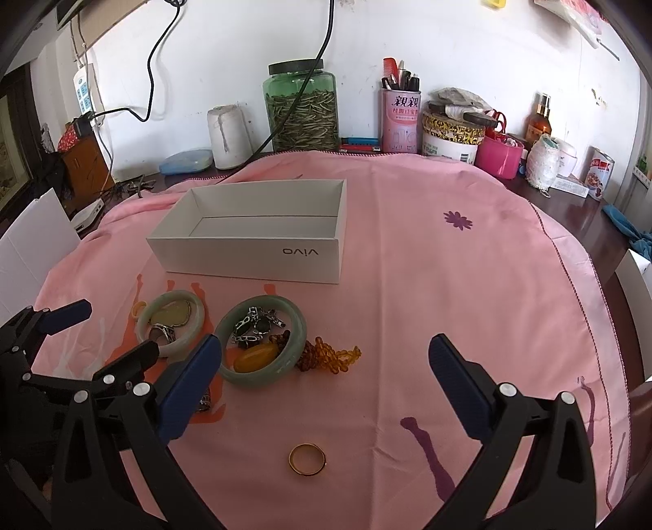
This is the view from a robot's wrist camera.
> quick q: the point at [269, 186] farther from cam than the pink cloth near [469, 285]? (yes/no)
Yes.
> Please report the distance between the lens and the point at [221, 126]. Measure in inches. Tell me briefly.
The point at [221, 126] has a depth from the camera of 13.8 in.
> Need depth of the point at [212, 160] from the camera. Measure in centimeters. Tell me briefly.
The point at [212, 160] is at a depth of 43.2 cm.
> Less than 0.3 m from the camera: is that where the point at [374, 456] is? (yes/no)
Yes.
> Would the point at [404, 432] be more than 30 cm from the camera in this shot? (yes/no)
No.
